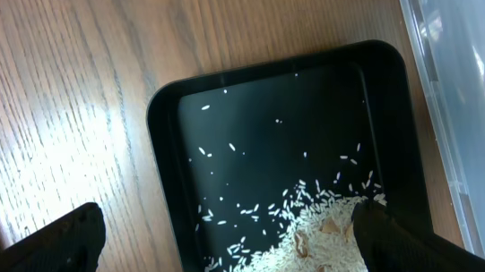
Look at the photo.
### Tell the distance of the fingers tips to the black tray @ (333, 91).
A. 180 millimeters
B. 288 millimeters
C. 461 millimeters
A. 180 millimeters

